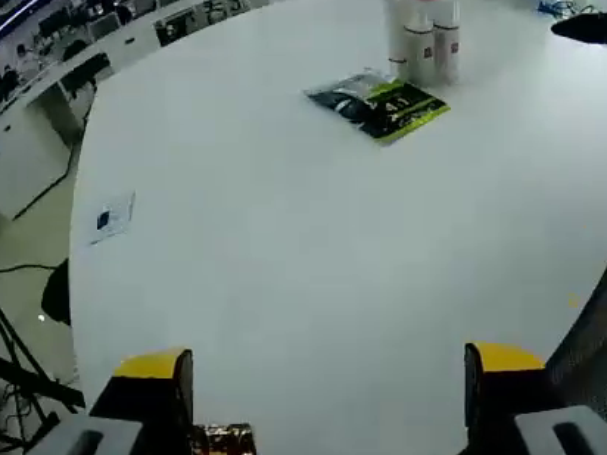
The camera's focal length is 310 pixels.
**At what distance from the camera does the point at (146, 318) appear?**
226 mm

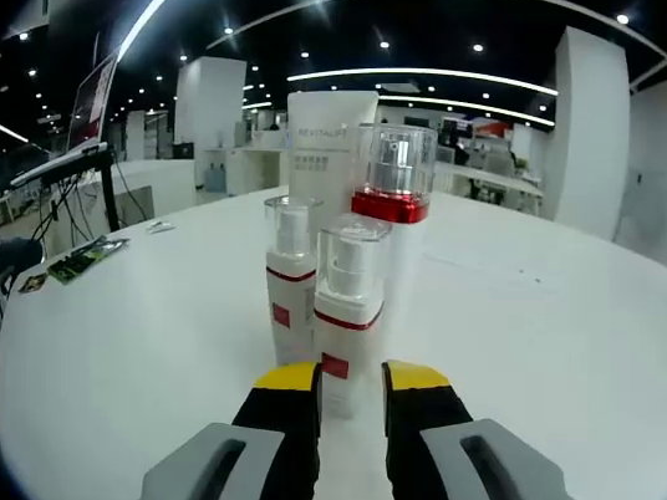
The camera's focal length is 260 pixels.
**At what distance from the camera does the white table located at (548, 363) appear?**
161 mm

